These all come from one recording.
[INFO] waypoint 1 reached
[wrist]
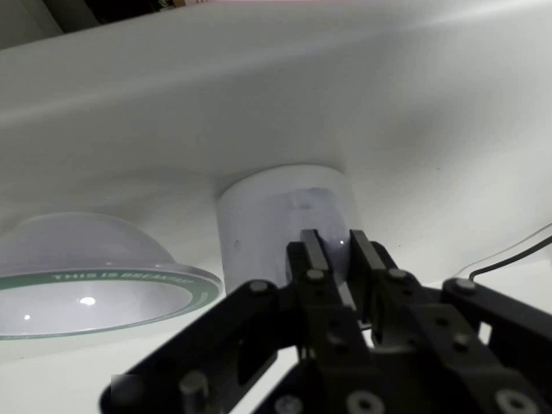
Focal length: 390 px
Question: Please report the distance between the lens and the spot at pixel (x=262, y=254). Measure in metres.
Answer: ~0.178m

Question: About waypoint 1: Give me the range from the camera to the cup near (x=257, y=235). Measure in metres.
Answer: ~0.183m

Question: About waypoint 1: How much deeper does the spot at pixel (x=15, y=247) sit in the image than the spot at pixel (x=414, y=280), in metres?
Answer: ~0.051m

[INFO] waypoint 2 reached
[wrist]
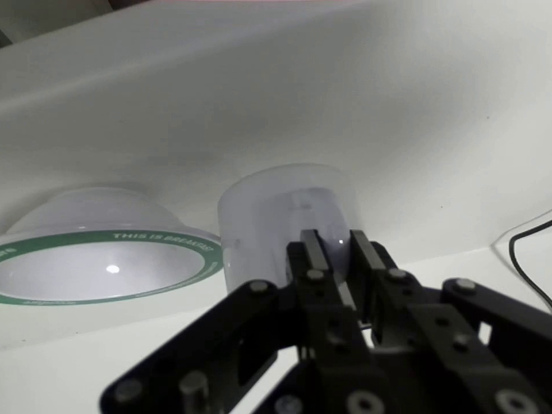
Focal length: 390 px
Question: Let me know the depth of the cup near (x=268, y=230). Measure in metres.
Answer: ~0.179m

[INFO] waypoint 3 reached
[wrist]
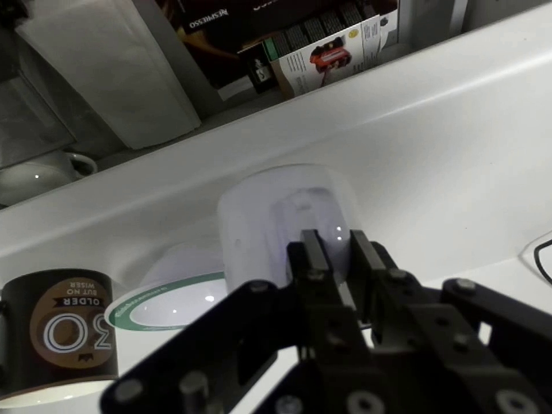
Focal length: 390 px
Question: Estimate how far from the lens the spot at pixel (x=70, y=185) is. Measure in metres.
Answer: ~0.274m

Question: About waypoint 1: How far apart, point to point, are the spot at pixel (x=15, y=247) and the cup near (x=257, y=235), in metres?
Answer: ~0.114m

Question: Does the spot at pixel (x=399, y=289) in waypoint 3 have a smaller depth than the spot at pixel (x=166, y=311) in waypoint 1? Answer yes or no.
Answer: yes

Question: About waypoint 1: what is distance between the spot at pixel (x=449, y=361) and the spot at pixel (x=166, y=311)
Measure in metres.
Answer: ~0.211m

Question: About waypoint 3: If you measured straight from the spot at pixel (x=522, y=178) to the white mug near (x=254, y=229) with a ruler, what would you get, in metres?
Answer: ~0.314m

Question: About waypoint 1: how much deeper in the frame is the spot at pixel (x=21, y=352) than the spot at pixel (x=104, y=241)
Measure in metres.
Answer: ~0.398m

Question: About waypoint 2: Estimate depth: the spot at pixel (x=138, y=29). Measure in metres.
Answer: ~0.162m

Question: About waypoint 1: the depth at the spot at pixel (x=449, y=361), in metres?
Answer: ~0.084m

